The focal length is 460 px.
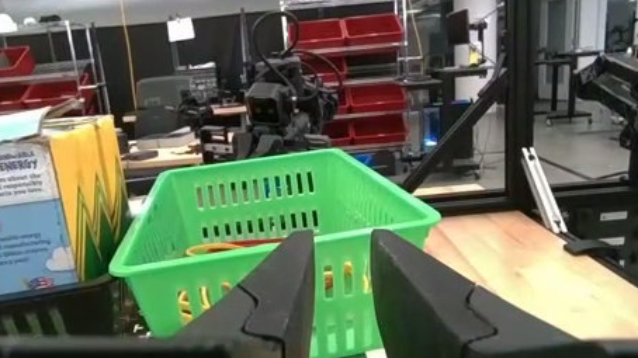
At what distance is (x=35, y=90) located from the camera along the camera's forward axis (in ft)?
13.41

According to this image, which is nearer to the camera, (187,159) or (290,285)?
(290,285)

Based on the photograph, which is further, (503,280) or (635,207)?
(635,207)

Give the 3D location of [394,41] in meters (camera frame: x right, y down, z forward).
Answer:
(0.674, -1.245, 4.120)

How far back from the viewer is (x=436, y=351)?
0.225ft

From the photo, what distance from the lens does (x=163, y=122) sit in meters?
2.71

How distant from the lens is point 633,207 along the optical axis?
0.78m

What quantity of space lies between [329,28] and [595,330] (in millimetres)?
4071

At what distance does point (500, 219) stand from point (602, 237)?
0.19 meters

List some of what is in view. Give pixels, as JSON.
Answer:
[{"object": "green basket", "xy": [284, 229]}]

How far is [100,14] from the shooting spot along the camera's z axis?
4625 mm

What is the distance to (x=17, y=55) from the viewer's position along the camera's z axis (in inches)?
164.81

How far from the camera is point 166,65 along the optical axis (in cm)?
427.8

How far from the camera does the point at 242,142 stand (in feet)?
1.91

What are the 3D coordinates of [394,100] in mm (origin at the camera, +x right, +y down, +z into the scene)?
(651, -687, 3991)

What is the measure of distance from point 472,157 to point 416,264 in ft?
12.62

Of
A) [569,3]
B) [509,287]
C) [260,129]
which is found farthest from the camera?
[569,3]

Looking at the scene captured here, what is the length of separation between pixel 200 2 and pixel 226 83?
1195 millimetres
